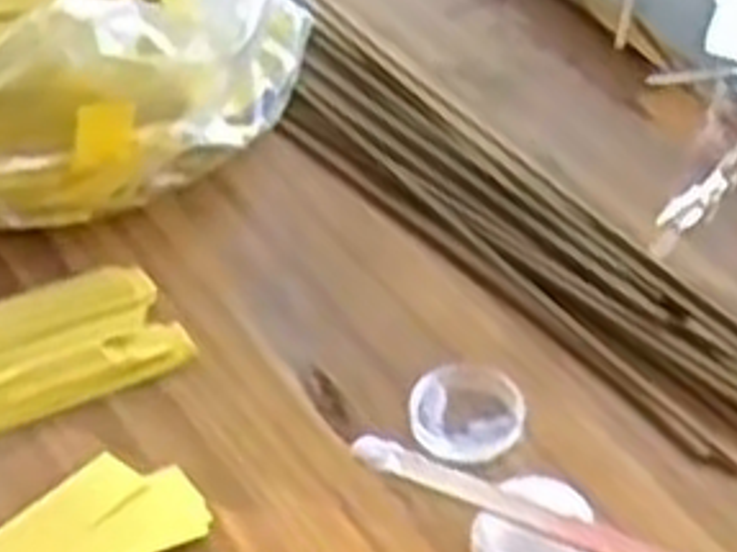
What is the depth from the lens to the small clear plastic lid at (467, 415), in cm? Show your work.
Edge pixels: (407, 411), (527, 411)
Physical size across the line of sight: about 4.0 cm
Size in pixels = 527 - 407 = 120 px
Focal length: about 1640 px
Distance from the camera = focal length * physical size / size in pixels = 1640 * 4.0 / 120 = 54.7 cm
